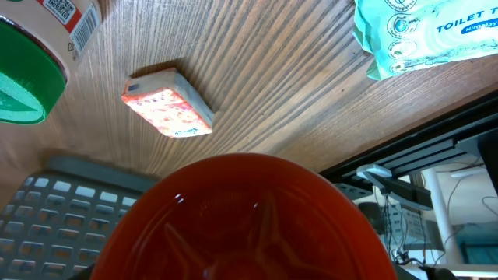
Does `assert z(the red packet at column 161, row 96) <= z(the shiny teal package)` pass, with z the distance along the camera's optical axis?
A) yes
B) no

B

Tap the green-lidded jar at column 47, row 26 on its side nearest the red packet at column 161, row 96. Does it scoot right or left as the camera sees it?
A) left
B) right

A

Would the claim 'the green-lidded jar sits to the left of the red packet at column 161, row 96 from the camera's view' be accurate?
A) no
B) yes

B

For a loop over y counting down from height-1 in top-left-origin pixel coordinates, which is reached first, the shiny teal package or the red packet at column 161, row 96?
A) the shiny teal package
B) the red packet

B

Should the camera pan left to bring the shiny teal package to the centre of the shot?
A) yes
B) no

B

